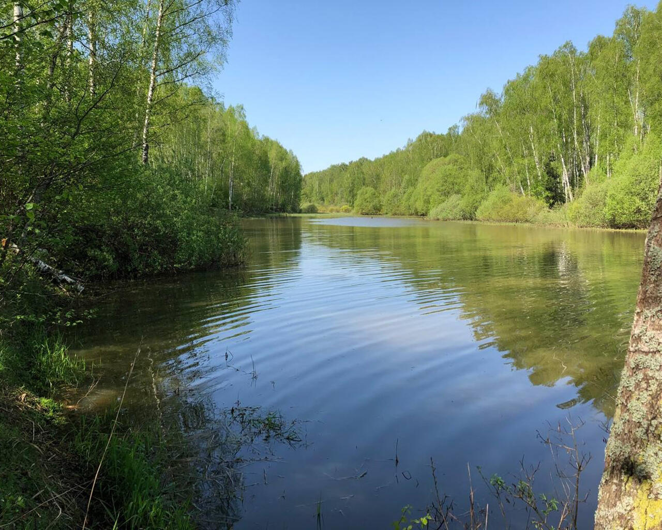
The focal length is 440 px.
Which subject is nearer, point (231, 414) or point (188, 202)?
point (231, 414)

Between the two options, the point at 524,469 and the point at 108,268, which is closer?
the point at 524,469

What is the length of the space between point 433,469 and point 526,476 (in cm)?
86

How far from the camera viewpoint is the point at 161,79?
22.6 m

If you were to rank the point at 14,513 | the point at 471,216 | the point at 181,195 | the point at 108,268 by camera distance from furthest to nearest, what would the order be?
the point at 471,216, the point at 181,195, the point at 108,268, the point at 14,513

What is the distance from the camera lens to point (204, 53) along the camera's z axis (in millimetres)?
19219

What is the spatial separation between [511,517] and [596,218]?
128ft

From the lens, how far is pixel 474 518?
3.63m

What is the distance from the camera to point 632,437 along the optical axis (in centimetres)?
224

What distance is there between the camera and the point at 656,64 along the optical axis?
106ft

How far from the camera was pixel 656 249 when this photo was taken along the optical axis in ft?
6.96

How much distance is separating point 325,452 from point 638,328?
11.1ft

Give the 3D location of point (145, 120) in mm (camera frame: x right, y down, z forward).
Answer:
(-6970, -5399, 16547)

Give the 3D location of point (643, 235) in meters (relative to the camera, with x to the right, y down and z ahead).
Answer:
(21.77, -2.07, 30.73)

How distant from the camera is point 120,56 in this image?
33.8 feet

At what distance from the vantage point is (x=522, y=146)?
52.7 metres

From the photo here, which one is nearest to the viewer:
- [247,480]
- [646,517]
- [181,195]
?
[646,517]

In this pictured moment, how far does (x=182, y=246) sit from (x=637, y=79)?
38.4 metres

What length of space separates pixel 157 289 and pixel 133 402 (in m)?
8.78

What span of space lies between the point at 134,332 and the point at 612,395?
28.0 ft

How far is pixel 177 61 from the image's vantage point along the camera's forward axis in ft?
65.1

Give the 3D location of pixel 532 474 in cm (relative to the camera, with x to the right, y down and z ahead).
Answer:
(182, 189, 398)
